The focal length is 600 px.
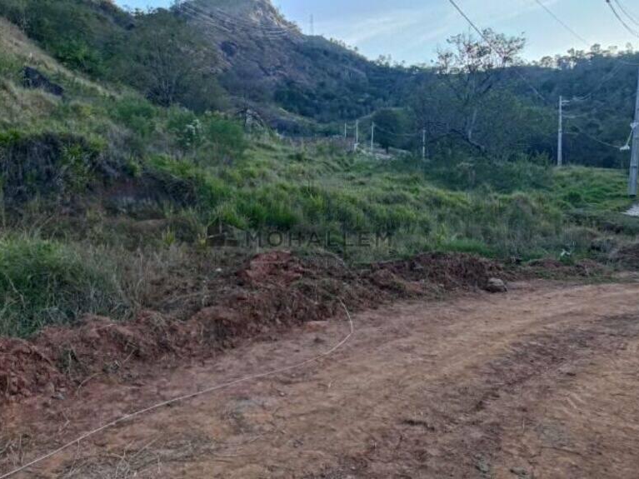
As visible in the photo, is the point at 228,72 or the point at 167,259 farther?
the point at 228,72

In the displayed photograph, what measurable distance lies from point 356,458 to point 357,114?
194 feet

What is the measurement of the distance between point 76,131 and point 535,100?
170 ft

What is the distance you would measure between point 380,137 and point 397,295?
3871cm

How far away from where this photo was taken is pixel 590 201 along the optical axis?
2164 centimetres

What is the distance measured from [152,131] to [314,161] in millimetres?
7669

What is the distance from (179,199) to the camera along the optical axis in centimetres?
963

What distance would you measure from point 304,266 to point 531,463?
13.7ft

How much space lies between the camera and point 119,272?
5821 millimetres

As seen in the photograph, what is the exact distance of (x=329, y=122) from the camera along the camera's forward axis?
56638 millimetres

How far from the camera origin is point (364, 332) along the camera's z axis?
17.5ft

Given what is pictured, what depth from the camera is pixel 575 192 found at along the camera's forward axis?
22.3 metres

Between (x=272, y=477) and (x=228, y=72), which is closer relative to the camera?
(x=272, y=477)

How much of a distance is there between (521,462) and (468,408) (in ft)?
2.19

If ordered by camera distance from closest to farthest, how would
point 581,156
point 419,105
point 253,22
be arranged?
1. point 419,105
2. point 581,156
3. point 253,22

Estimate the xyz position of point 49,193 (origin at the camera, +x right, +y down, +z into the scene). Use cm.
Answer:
(-375, -64, 829)

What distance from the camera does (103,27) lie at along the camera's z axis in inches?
1335

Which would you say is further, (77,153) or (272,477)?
(77,153)

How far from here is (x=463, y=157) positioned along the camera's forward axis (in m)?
24.2

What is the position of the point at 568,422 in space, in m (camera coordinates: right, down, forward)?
(1.47, 1.08, 3.62)

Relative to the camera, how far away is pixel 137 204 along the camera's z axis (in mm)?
9077

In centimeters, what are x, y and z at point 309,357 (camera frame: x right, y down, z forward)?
(-8, 92, 469)

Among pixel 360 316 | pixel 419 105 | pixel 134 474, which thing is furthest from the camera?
pixel 419 105
